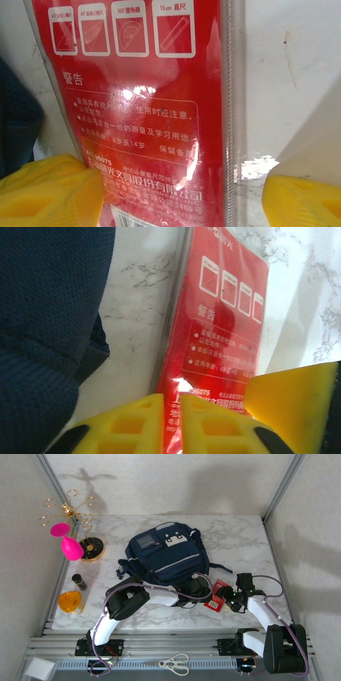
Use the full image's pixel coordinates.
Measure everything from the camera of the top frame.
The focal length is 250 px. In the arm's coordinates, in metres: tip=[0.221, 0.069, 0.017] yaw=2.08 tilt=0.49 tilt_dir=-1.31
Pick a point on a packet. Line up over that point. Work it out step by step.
Packet: pixel (140, 59)
Spot straight below the gripper: (188, 181)
Offset right in the image ≈ -0.017 m
Offset up in the image ≈ 0.045 m
Image right, in the arm's axes = (cos(yaw), sin(yaw)) = (cos(2.08), sin(2.08)) = (-0.487, 0.873)
Image up, in the arm's axes = (-sin(yaw), cos(yaw)) = (-0.873, -0.487)
Move = offset right · image right + offset up · image up = -0.017 · (-0.487, 0.873) + 0.045 · (-0.873, -0.487) = (-0.031, -0.037) m
New position = tip + move = (0.221, 0.069) + (-0.031, -0.037) = (0.190, 0.032) m
Length of the move = √((-0.031)² + (-0.037)²) = 0.048 m
Lined up before the move (within 0.02 m)? 0.048 ≥ 0.02, so no
